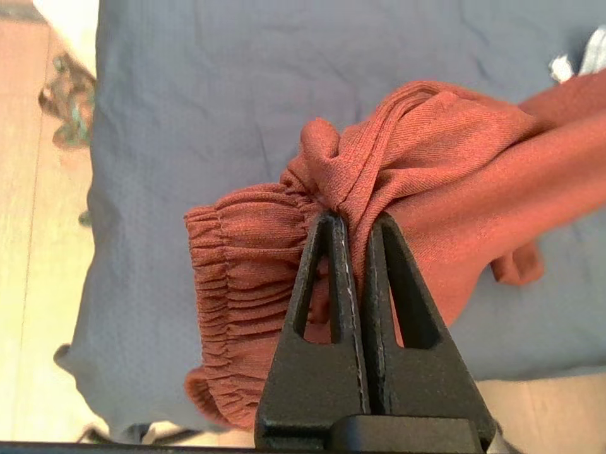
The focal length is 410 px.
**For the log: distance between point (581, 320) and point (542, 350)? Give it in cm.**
6.5

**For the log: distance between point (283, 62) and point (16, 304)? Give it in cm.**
76.8

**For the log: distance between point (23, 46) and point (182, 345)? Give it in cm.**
112.5

